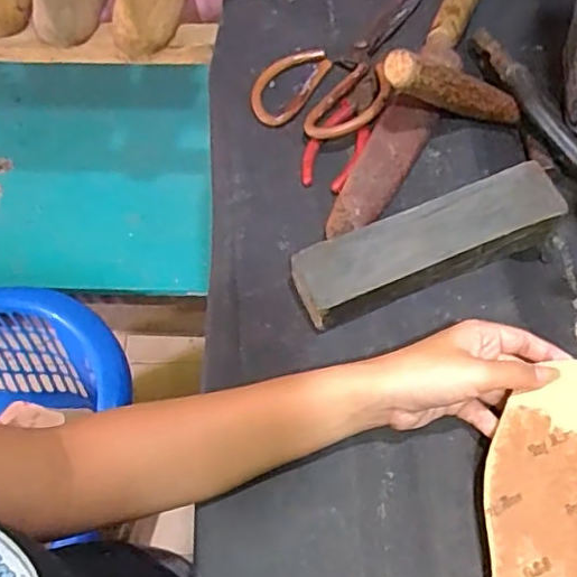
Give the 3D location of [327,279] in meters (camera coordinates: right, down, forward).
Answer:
(0.027, -0.005, 0.449)

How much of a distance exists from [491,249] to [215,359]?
0.211 m

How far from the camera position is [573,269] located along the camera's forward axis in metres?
0.518

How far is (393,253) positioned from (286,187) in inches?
4.73

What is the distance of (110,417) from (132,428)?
0.060 ft

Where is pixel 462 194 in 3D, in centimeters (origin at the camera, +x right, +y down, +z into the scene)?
(12.6, -6.7, 47.5)

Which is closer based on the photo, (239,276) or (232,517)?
(232,517)

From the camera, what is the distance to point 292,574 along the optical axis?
1.260 ft

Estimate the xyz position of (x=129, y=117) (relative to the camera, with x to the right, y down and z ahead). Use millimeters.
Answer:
(-220, -235, 954)

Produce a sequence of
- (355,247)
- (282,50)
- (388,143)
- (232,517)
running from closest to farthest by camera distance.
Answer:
(232,517)
(355,247)
(388,143)
(282,50)

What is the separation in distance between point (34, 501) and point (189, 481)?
85 mm

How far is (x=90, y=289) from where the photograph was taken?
0.815 m

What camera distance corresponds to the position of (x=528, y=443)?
15.07 inches

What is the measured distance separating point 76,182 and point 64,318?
0.659ft

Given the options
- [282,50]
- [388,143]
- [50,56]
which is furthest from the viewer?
[50,56]

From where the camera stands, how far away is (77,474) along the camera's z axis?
0.367 m

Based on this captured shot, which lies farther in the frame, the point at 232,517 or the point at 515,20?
the point at 515,20

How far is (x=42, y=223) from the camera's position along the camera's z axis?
2.830 ft

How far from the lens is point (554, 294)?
505 millimetres

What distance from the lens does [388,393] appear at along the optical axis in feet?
1.256

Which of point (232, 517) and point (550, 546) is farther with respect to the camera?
point (232, 517)

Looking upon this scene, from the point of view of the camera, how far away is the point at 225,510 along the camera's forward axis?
1.323 ft

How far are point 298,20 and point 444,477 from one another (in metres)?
0.425
